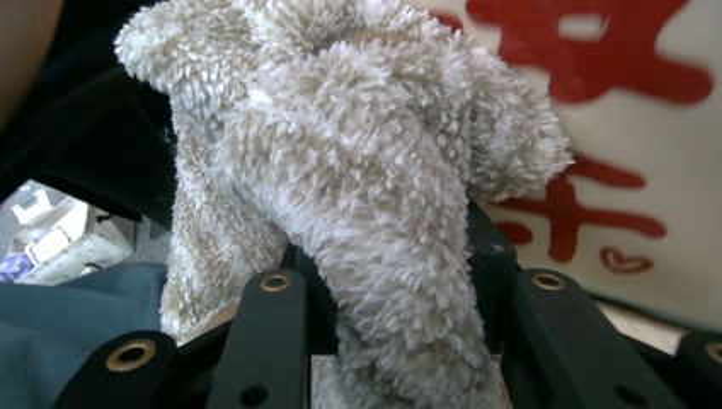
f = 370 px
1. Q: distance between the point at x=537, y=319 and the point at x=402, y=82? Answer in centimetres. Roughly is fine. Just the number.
5
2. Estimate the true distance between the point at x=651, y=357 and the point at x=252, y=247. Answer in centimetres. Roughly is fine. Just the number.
9
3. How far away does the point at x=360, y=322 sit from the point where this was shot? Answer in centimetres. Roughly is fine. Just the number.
7
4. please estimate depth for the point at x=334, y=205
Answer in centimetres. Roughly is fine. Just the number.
7
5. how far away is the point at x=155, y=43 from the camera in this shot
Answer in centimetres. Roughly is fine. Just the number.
9
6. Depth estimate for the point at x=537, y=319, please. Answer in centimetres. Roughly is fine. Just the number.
6
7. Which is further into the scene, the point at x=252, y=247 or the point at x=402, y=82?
point at x=252, y=247
